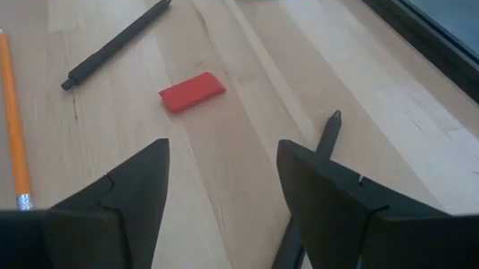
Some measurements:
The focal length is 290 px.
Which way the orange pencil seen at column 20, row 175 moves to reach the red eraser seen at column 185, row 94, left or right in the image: right.
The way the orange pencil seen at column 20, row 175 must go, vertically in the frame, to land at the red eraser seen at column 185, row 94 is up.
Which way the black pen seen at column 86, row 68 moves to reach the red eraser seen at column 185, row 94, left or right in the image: right.
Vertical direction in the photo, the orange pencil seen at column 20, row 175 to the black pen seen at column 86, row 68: up.
